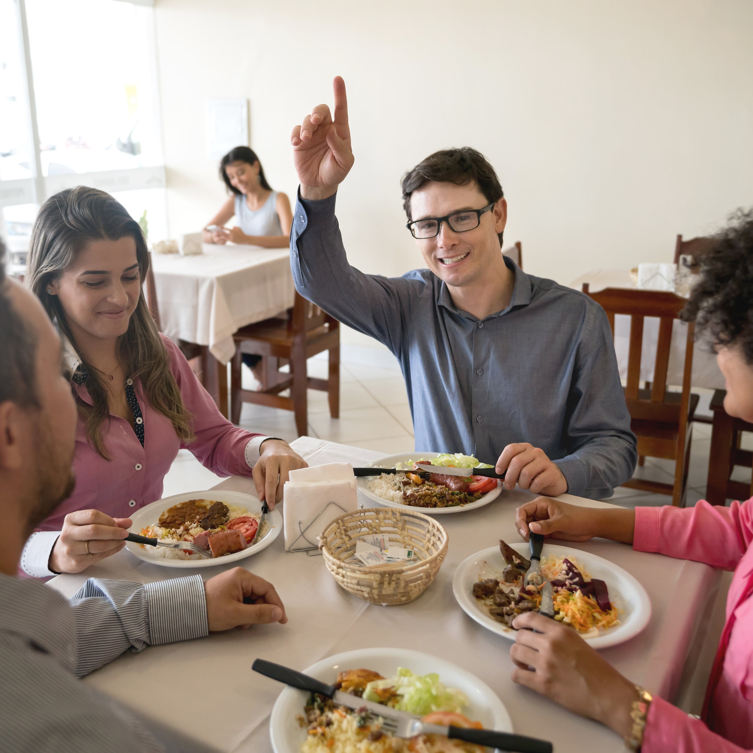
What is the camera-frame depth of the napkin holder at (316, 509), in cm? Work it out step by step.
Edge pixels: (317, 465), (317, 552)
Physical size across the view ≈ 14.9 cm
Size in pixels = 552 − 465 = 87 px
Focal length ≈ 730 px
Depth = focal length × physical size / size in pixels = 730 × 14.9 / 87 = 125.0 cm
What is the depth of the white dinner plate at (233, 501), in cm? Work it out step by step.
Edge pixels: (127, 542), (283, 527)
Physical size across the view ≈ 29.5 cm
Size in pixels = √((283 − 127)² + (542 − 527)²) = 157 px
Depth = focal length × physical size / size in pixels = 730 × 29.5 / 157 = 137.2 cm
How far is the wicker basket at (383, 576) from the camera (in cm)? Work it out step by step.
Edge pixels: (320, 550), (447, 550)
Physical size across the view ≈ 20.3 cm
Size in pixels = 447 − 320 = 127 px
Depth = focal length × physical size / size in pixels = 730 × 20.3 / 127 = 116.7 cm
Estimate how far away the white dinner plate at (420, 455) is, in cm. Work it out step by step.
Edge pixels: (367, 464), (502, 487)
Physical size across the view ≈ 27.0 cm
Size in pixels = √((502 − 367)² + (487 − 464)²) = 137 px
Depth = focal length × physical size / size in pixels = 730 × 27.0 / 137 = 143.9 cm
